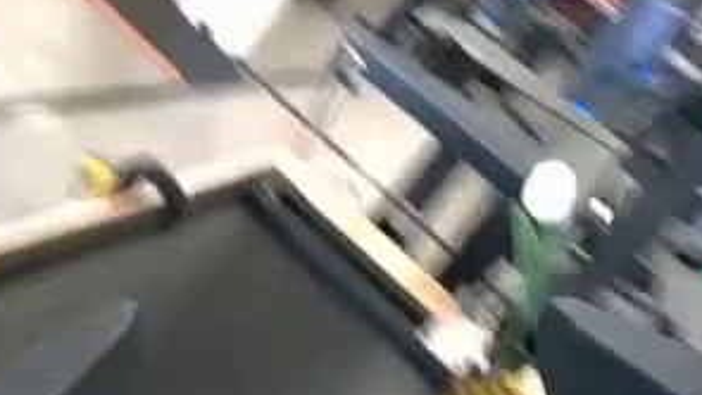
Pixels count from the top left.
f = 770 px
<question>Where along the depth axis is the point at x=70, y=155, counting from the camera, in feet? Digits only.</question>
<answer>7.4</answer>
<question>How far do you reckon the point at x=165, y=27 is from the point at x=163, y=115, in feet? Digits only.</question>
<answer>2.4</answer>
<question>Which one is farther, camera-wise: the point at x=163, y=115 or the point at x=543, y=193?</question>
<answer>point at x=163, y=115</answer>
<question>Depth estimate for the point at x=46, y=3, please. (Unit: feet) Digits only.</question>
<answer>9.4</answer>
